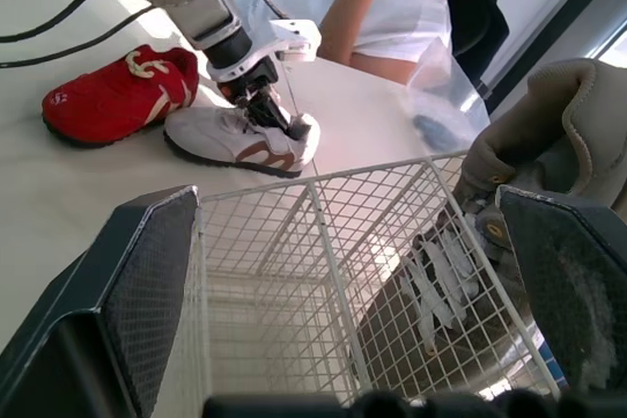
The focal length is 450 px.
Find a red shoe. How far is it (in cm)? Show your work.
Location: (130, 95)
Edges: (53, 132), (196, 61)
Apparent span = √((196 - 53)² + (132 - 61)²) = 160 px
Physical span ≈ 15.6 cm
Depth = focal length · physical span / apparent span = 450 · 15.6 / 160 = 43.9 cm
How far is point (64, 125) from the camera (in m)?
0.375
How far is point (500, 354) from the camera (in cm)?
24.6
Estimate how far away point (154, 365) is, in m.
0.074
